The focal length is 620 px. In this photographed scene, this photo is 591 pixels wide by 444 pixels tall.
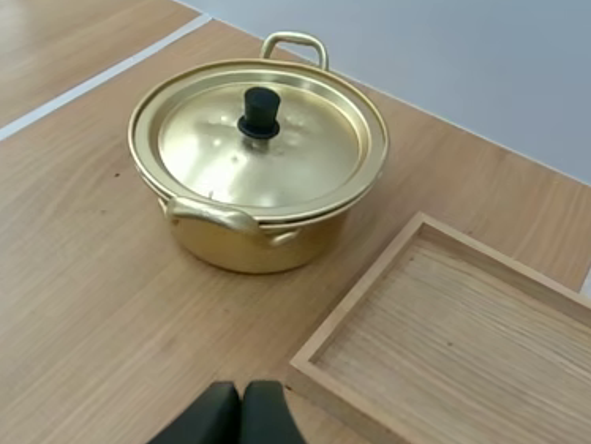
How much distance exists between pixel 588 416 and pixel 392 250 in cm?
15.6

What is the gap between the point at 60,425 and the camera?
33.6cm

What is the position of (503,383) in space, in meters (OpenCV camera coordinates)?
(0.126, 0.098, 0.365)

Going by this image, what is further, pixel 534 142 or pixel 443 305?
pixel 534 142

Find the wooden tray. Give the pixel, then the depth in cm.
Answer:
[547,403], 35.6 cm

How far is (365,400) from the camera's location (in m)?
0.334

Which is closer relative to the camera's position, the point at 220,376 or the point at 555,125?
the point at 220,376

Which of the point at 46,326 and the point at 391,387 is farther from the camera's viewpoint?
the point at 46,326

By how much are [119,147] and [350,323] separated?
0.246 meters

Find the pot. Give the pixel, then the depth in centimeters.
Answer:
[258,165], 38.7 centimeters

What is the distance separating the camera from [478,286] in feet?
1.364

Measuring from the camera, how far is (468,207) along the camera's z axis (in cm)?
48.5

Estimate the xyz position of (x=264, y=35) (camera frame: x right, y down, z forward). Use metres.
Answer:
(-0.031, -0.191, 0.637)

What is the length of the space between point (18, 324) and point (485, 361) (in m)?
0.289

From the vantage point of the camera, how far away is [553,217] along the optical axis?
0.484m

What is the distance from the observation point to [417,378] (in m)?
0.363

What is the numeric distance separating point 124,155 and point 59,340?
0.581 feet

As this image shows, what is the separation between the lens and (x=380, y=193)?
19.26 inches

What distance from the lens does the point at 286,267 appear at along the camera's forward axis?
0.416 meters
